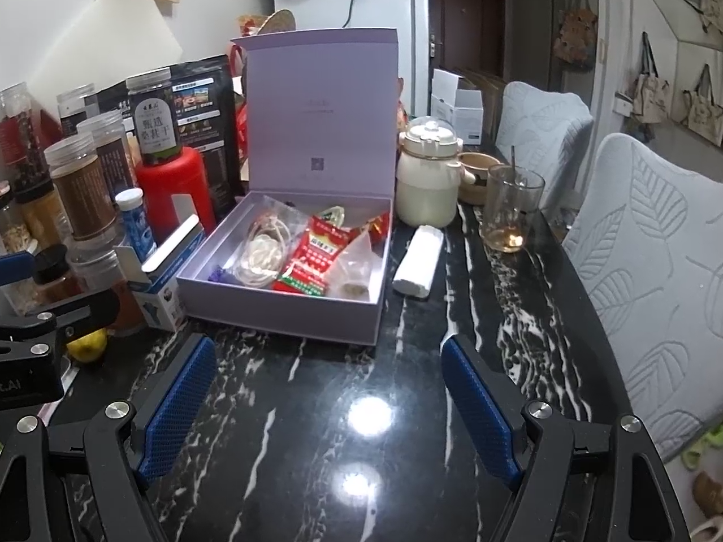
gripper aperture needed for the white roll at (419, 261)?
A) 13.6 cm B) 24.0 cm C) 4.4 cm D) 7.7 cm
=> C)
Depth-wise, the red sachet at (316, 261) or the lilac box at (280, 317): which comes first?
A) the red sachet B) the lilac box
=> B)
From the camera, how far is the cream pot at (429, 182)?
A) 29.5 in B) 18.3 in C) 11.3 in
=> B)
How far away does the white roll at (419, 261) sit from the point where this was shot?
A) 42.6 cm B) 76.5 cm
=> A)
